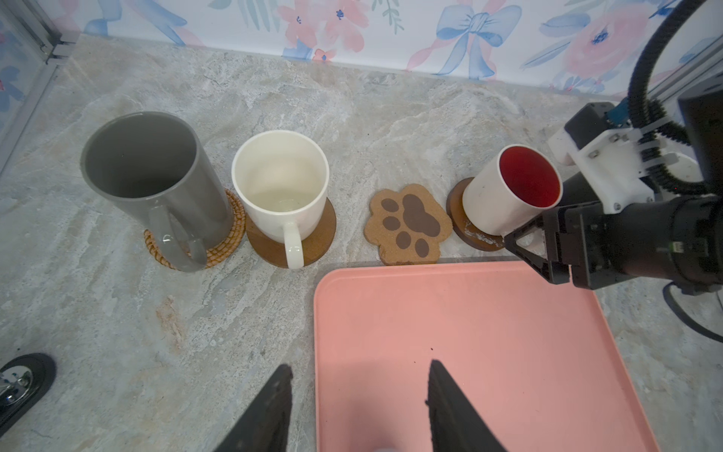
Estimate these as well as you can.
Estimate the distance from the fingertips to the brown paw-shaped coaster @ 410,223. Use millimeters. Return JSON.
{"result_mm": 260}
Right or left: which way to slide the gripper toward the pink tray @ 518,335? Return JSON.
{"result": "right"}
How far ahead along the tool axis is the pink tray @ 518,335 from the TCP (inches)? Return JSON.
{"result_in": 6.2}
